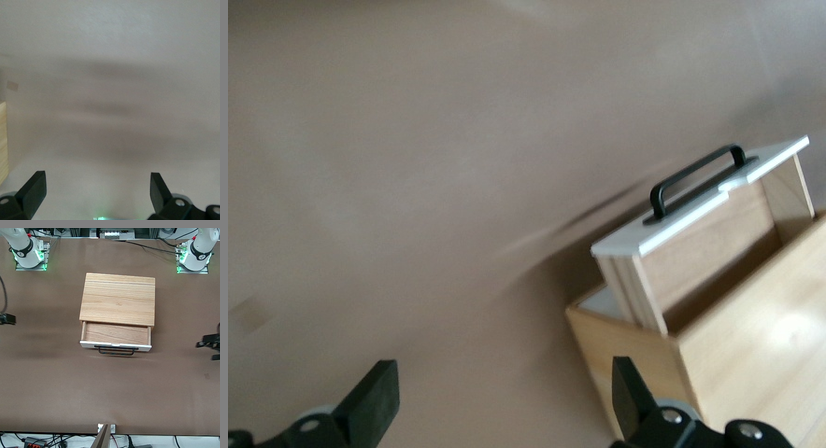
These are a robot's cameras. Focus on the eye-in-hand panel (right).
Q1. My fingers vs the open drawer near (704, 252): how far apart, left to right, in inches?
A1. 9.1 in right

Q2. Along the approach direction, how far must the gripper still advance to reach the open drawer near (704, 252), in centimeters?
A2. about 29.5 cm

